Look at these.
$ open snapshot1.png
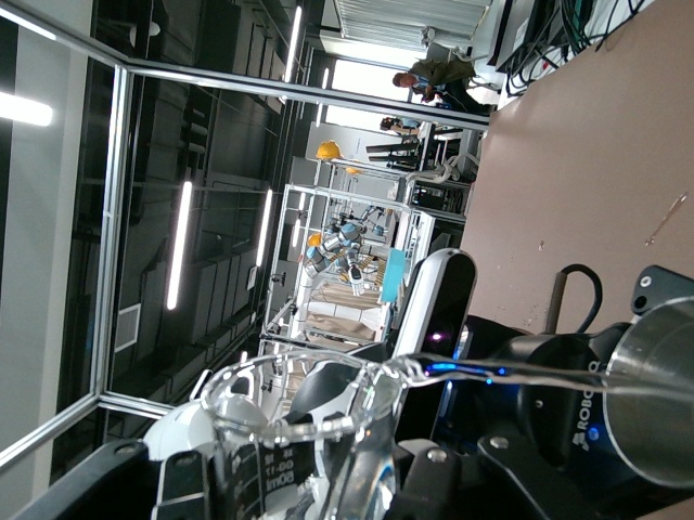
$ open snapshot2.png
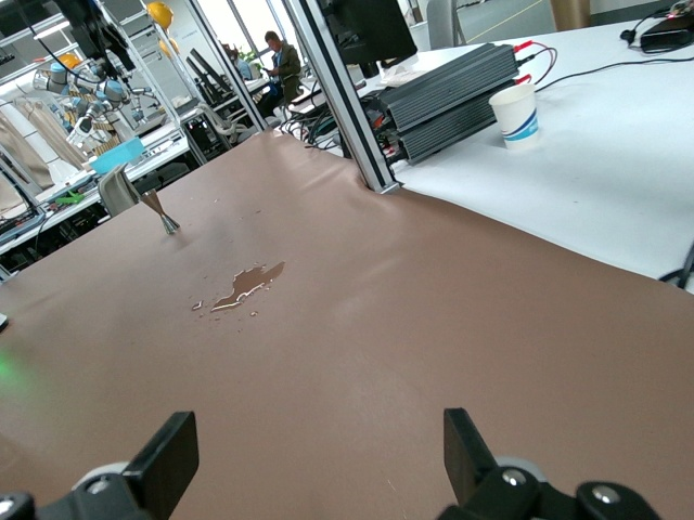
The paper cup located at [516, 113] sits 637 mm from the camera.
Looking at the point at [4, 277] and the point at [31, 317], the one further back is the point at [4, 277].
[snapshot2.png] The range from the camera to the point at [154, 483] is 116 mm.
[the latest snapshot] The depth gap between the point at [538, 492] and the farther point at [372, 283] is 434 mm.
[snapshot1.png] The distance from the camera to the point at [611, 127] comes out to 537 mm.
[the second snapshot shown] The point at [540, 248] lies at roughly 449 mm from the camera.
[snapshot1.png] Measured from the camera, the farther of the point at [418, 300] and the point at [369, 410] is the point at [418, 300].
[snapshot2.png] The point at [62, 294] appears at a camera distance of 1107 mm.
